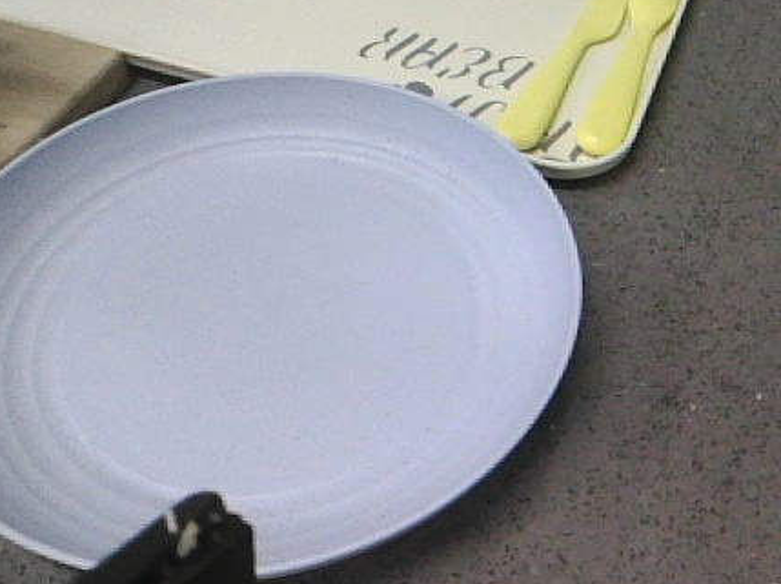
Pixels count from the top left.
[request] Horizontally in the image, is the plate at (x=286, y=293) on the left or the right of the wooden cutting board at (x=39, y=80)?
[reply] Right
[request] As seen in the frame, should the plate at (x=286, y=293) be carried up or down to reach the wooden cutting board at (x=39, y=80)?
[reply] Up
